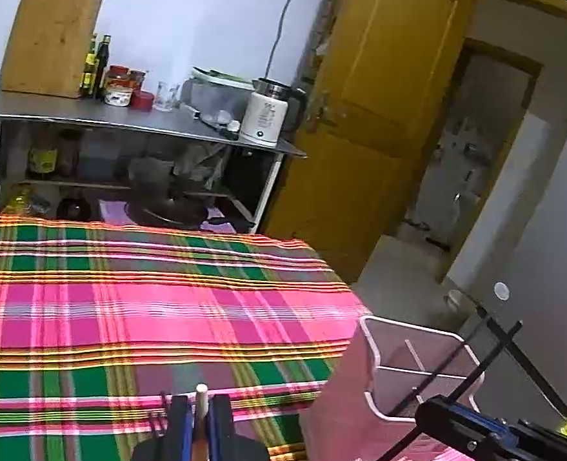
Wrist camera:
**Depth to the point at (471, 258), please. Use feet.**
9.6 ft.

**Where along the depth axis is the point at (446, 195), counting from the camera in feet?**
12.8 ft.

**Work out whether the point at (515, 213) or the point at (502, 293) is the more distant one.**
The point at (515, 213).

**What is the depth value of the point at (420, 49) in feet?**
5.6 ft.

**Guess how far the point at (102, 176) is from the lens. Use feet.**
4.8 ft.

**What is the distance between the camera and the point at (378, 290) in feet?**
8.1 ft.

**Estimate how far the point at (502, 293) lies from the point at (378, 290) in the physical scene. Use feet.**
4.6 ft.

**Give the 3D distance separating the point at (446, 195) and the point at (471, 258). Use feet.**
3.8 ft.

